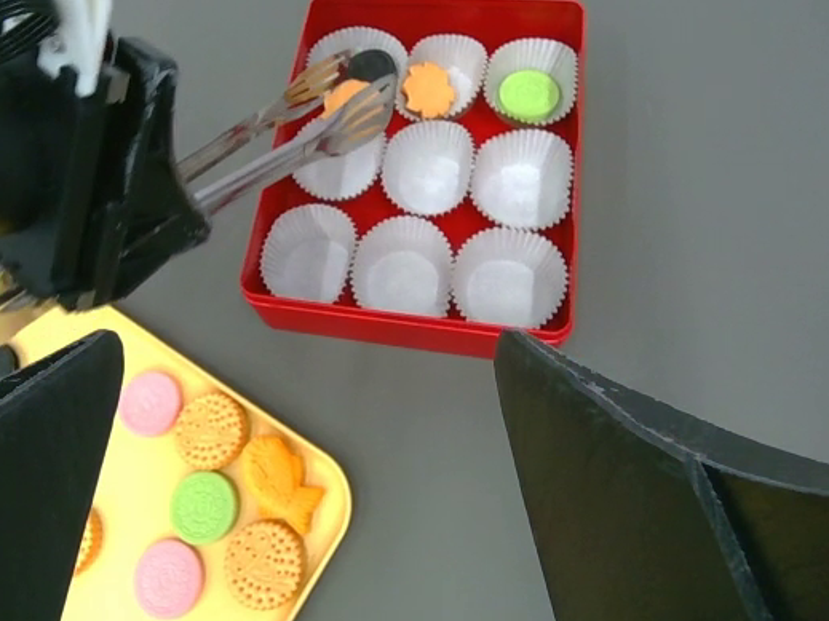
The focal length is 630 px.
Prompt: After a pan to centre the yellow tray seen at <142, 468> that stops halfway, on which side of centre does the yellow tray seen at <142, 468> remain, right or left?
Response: Left.

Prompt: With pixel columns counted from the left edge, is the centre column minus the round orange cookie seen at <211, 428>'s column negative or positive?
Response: Positive.

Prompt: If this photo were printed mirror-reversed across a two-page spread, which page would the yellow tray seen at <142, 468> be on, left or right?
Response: Right.

